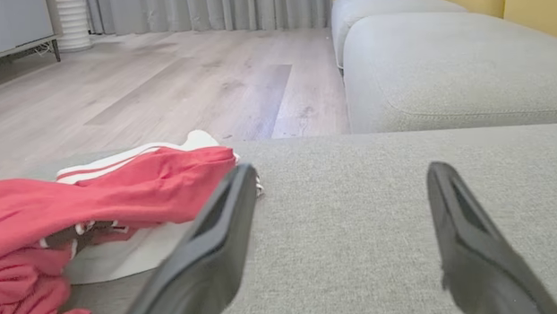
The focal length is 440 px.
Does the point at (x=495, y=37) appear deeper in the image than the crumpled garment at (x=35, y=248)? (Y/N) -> Y
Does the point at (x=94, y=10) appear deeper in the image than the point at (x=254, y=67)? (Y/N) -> Y
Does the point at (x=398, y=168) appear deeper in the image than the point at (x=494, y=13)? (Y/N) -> N
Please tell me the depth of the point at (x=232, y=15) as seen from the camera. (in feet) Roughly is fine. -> The camera is 12 ft from the point at (x=232, y=15).
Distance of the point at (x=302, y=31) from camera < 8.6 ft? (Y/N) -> N
